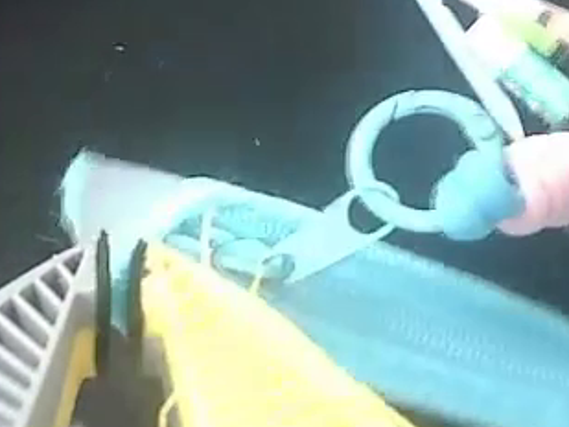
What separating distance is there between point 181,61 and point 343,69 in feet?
0.269

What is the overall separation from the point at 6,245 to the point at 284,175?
5.19 inches

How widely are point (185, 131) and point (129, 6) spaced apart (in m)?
0.088

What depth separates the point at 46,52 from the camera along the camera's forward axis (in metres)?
0.427

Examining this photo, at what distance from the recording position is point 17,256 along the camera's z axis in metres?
0.374

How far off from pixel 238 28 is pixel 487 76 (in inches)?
4.91

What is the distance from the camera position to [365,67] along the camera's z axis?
41.6 cm

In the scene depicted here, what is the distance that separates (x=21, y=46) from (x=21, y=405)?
369mm

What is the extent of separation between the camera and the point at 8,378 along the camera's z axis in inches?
3.89

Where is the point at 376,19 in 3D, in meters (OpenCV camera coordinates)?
(0.047, -0.099, 0.429)

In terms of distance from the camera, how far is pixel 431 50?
16.48 inches

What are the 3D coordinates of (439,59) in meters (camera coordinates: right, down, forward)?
(0.075, -0.075, 0.416)

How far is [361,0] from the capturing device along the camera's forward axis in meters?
0.435

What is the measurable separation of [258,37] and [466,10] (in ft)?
0.343

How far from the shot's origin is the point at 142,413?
1.119ft

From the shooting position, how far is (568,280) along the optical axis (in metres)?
0.363

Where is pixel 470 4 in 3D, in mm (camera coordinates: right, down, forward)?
(93, -105, 426)

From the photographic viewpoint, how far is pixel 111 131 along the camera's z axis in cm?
40.3
